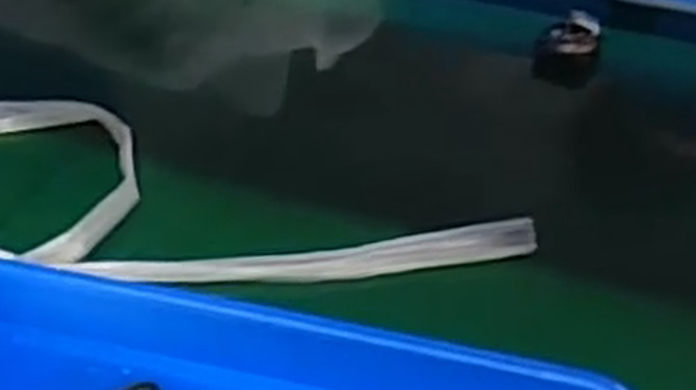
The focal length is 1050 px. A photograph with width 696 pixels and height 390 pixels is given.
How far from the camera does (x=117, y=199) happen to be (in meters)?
0.536

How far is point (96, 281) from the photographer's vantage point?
49.0cm

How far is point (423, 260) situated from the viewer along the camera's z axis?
0.533 metres

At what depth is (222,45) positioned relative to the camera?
3.228 ft

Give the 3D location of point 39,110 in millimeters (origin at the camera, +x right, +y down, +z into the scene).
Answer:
(-181, -50, 609)

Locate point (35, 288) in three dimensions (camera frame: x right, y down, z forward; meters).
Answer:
(-0.144, 0.043, 0.483)

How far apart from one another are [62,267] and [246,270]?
0.292 feet

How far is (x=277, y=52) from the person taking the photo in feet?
3.376

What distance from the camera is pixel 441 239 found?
0.538 meters

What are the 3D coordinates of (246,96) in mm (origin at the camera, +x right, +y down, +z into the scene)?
(-101, -98, 1034)

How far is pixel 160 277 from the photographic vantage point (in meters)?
0.511

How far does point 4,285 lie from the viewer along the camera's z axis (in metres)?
0.480

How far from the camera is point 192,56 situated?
96.7cm
